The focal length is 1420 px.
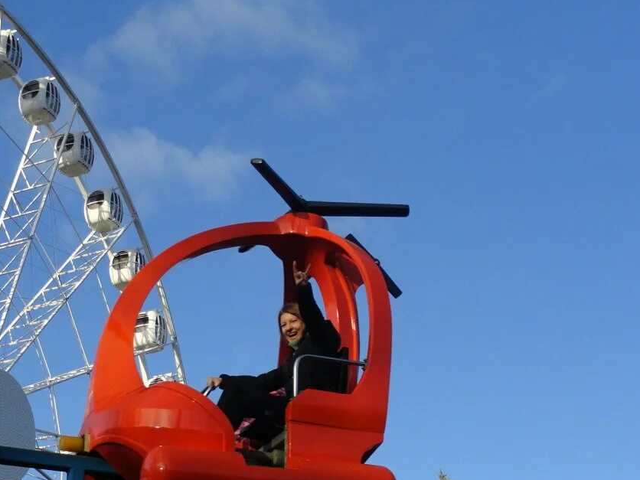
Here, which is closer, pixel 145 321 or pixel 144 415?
pixel 144 415

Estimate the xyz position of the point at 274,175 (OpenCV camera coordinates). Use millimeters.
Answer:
(-279, -391, 8712)

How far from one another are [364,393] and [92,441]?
61.1 inches

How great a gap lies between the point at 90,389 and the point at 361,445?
1.62 meters

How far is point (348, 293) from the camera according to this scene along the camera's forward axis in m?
8.67

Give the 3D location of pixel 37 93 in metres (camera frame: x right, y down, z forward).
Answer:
(-5.12, -2.67, 25.68)

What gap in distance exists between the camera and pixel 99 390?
26.2ft

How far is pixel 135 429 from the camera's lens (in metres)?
7.57

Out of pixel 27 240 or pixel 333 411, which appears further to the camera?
pixel 27 240

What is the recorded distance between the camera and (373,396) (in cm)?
795

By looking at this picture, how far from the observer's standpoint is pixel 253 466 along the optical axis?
24.6 ft

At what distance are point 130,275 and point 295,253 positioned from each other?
1863cm

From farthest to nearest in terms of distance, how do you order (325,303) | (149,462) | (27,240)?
(27,240) > (325,303) > (149,462)

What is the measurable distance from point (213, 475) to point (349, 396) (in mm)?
964

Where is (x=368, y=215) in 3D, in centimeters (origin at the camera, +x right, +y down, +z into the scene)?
(31, -15, 909)

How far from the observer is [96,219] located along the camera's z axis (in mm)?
26944

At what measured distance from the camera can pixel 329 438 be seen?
769 cm

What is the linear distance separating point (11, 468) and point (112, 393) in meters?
13.7

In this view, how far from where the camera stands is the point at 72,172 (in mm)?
26708

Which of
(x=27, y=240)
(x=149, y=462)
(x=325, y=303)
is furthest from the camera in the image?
(x=27, y=240)

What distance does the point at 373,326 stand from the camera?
8.14 meters

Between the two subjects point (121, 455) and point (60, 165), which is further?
point (60, 165)

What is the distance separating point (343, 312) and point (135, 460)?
66.1 inches
